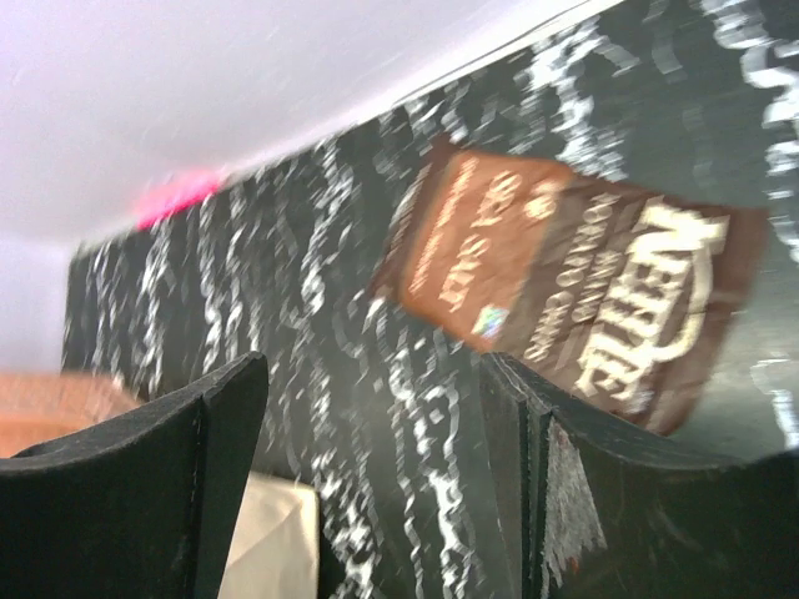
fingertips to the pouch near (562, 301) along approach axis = 156 mm.
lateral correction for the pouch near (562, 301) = Right.
